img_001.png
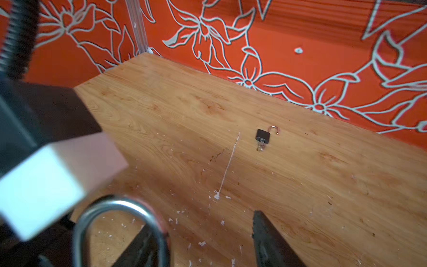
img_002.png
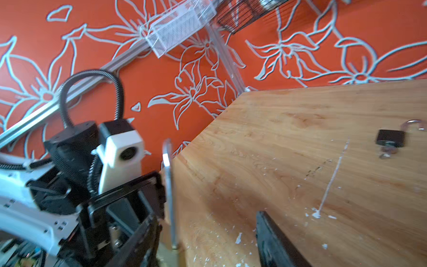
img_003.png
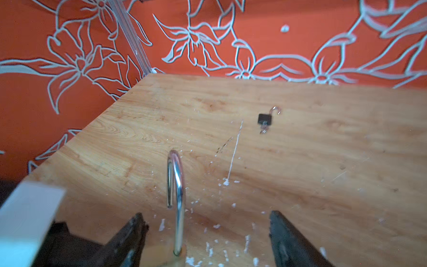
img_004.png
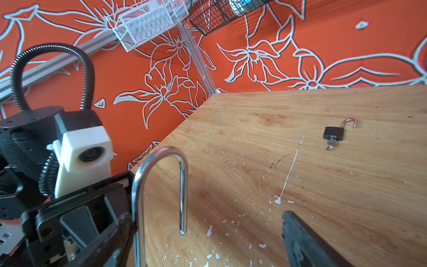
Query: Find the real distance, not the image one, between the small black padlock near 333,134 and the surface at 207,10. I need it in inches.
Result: 23.1 in
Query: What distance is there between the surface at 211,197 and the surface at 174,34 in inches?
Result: 27.9 in
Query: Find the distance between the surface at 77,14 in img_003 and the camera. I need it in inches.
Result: 20.6 in
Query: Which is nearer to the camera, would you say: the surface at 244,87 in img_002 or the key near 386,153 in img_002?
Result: the key near 386,153 in img_002
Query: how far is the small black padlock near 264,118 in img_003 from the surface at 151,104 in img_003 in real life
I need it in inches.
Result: 15.7 in
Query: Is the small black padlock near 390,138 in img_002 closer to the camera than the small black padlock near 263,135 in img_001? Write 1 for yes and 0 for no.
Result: 1
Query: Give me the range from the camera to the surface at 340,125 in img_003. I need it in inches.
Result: 14.3 in
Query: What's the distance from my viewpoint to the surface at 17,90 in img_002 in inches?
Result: 19.7 in
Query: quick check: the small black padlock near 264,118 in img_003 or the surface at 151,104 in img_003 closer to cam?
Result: the small black padlock near 264,118 in img_003
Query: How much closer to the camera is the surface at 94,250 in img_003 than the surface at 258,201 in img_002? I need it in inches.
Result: 8.3 in
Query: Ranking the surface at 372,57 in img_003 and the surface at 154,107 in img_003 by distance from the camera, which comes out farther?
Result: the surface at 154,107 in img_003
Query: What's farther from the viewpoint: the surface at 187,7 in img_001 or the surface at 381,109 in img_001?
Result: the surface at 187,7 in img_001
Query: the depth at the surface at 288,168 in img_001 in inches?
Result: 14.2 in
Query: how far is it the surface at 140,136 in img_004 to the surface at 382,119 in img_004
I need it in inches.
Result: 30.3 in
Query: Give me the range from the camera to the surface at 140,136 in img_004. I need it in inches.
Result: 28.3 in
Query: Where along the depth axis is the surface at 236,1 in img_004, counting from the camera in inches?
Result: 14.6 in
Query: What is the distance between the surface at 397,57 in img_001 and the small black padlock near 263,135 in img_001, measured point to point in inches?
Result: 12.8 in
